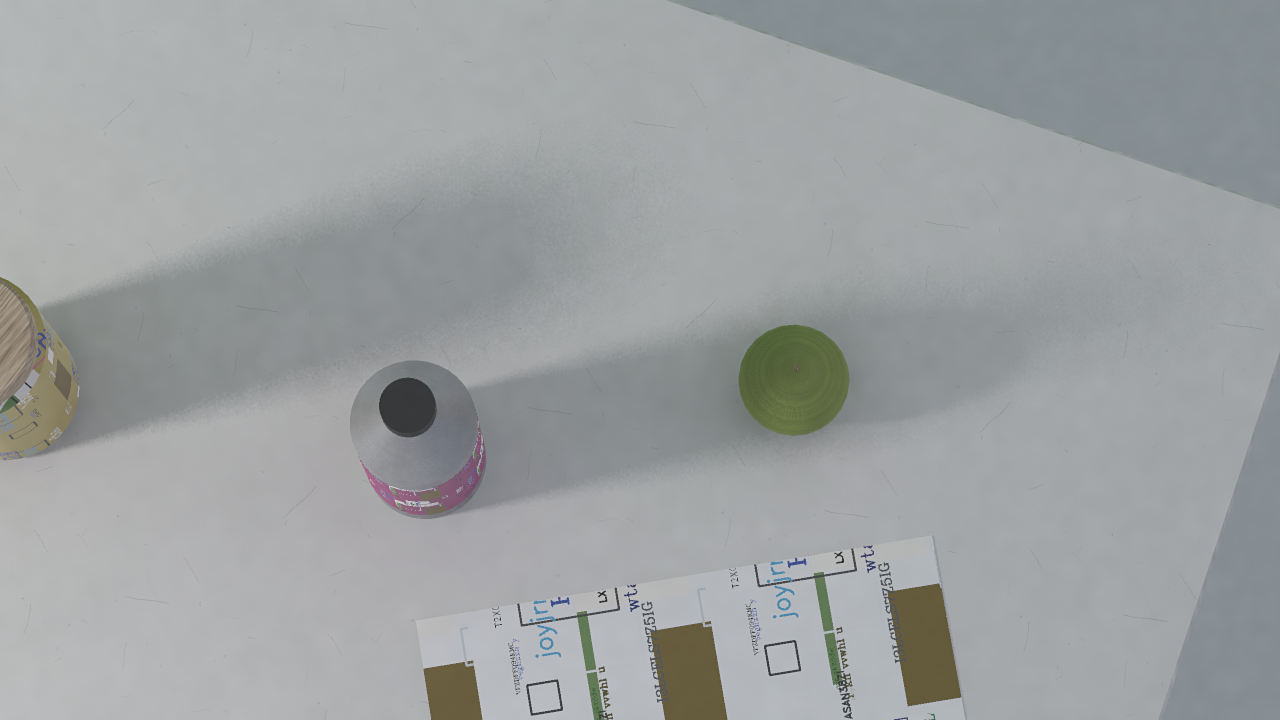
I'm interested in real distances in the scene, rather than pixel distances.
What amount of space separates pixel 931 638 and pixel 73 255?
1.772 feet

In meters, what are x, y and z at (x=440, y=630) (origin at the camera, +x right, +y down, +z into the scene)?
(-0.113, 0.153, 2.276)

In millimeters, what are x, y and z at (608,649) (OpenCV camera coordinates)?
(-18, 164, 2273)

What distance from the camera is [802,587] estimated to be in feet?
7.48

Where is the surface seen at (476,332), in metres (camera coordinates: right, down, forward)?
(-0.094, -0.016, 2.310)

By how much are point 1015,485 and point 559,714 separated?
11.43 inches

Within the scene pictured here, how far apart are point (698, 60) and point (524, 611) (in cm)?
33.8

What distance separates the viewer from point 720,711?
7.435 ft

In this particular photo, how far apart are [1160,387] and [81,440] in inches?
24.34

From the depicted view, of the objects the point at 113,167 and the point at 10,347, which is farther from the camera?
the point at 113,167

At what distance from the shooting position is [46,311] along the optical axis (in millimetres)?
2314

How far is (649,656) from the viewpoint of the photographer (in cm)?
227.3

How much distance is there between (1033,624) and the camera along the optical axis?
89.57 inches

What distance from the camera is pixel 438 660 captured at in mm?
2273

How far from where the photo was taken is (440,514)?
89.79 inches

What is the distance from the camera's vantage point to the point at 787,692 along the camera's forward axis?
2.27 metres

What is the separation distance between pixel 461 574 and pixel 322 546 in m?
0.08

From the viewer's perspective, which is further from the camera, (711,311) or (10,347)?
(711,311)

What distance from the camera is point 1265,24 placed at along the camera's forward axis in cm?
298.5

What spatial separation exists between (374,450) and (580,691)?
8.07 inches
